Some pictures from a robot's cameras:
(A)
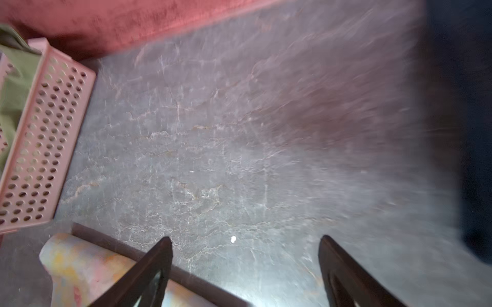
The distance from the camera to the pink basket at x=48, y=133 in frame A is 32.9 cm.
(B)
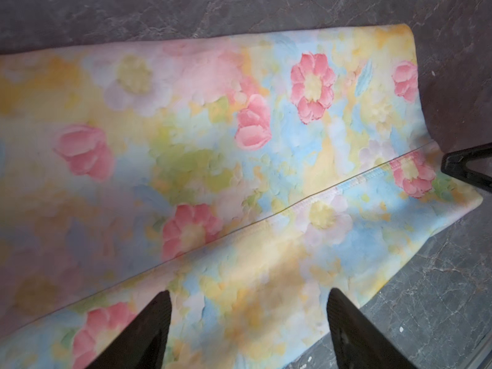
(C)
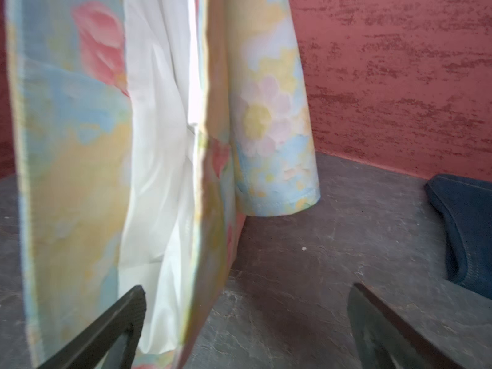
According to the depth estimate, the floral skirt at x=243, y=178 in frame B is 16.0 cm from the camera.
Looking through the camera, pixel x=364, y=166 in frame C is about 48.3 cm away.
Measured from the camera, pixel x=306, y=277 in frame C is 29.4 cm away.
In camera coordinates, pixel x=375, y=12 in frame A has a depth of 17.5 cm.
